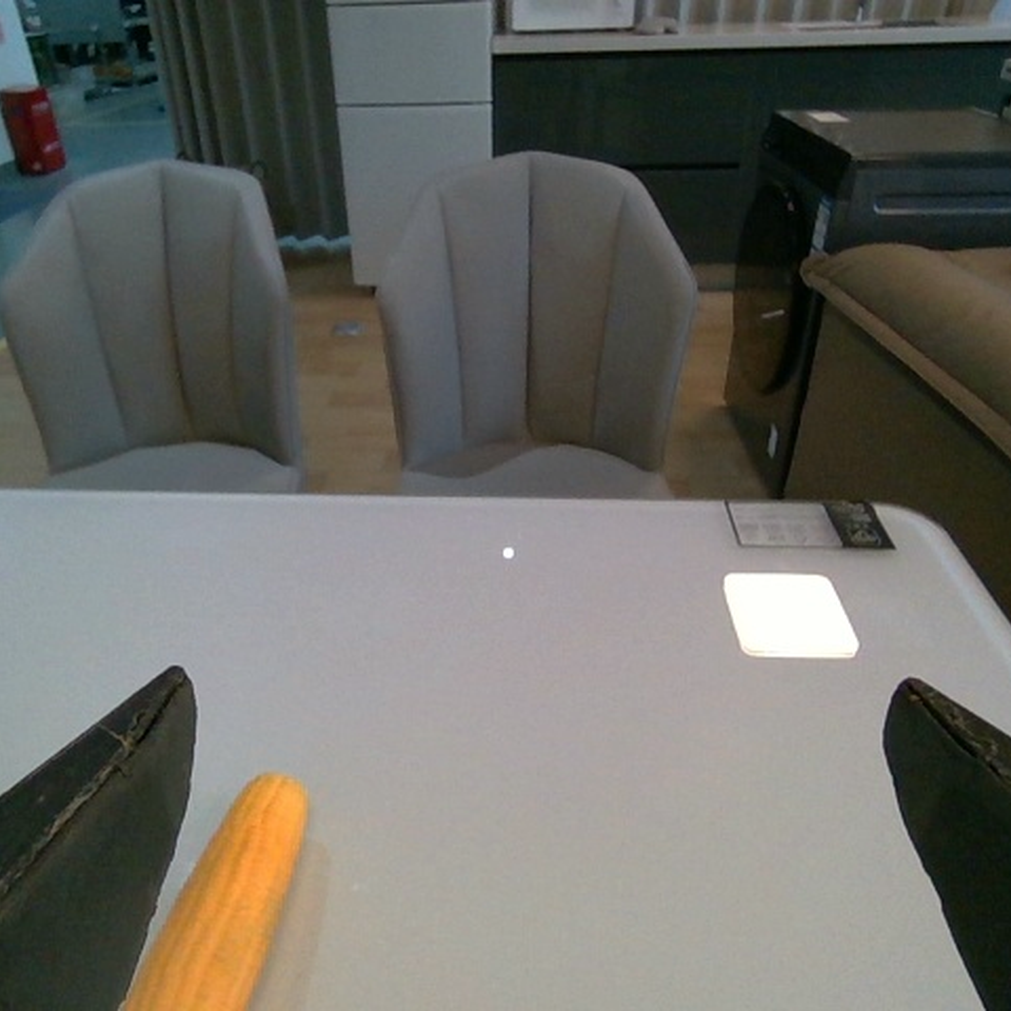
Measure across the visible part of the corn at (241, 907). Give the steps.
Physical size ≈ 4.9 cm
Endpoints: (185, 883), (278, 924)
Size in pixels = √((278 − 185)² + (924 − 883)²) = 102 px
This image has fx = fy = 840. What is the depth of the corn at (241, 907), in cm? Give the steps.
Depth = focal length × physical size / size in pixels = 840 × 4.9 / 102 = 40.4 cm
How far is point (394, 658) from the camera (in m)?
0.628
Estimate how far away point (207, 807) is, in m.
0.497
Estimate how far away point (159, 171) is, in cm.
122.6
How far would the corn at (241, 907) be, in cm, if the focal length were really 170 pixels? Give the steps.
Depth = focal length × physical size / size in pixels = 170 × 4.9 / 102 = 8.2 cm
